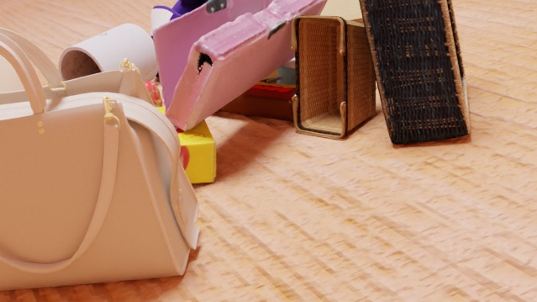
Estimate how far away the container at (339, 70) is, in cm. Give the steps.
Endpoints: (334, 16), (334, 138)
Real span ≈ 11.8 cm
Span in pixels = 138 - 16 = 122 px
Focal length ≈ 770 px
Distance = focal length · real span / span in pixels = 770 · 11.8 / 122 = 74.5 cm
